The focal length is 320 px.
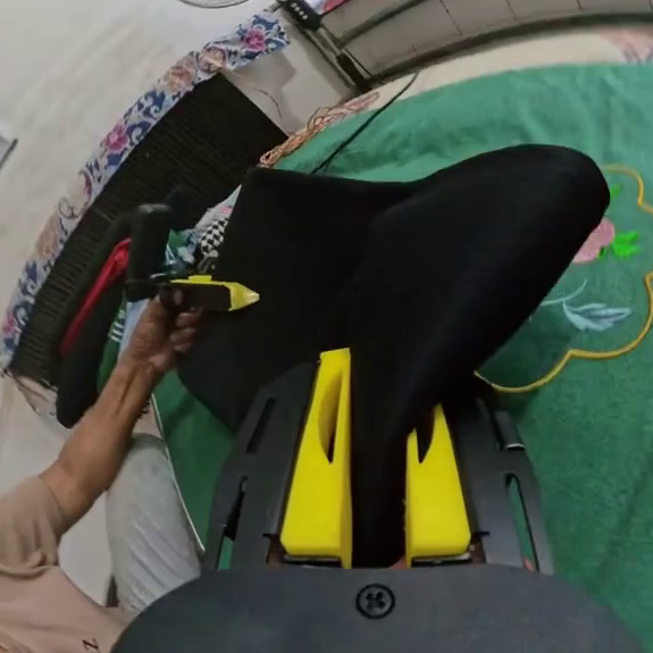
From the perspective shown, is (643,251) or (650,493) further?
(643,251)

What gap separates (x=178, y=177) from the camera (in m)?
1.270

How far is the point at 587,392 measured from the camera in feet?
0.571

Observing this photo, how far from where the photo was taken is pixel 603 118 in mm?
264

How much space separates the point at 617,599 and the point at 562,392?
0.154 meters

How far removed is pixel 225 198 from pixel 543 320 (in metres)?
1.478

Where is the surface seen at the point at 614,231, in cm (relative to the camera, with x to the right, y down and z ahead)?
(26.0, -9.9, 21.1)

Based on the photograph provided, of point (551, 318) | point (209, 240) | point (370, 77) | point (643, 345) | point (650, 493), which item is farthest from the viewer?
point (370, 77)

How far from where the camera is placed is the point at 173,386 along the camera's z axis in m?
0.712

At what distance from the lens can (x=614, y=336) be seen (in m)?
0.176

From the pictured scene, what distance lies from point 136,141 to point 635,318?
1.613 meters

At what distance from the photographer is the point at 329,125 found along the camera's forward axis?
923mm

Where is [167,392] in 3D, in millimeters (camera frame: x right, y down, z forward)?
(-391, 148, 725)

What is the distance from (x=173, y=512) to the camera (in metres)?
0.449

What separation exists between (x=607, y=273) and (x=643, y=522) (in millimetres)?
201

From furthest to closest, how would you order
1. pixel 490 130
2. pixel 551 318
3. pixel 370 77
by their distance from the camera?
pixel 370 77 → pixel 490 130 → pixel 551 318

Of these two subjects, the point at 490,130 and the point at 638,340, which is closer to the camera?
the point at 638,340

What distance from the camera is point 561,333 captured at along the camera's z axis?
0.676 feet

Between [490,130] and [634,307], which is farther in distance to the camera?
[490,130]

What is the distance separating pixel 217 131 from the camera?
1.283 metres

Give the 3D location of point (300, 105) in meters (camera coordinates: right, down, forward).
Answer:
(-0.184, -1.198, 1.536)

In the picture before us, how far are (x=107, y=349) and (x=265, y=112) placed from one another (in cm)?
133.1

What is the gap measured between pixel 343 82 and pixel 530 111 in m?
1.595
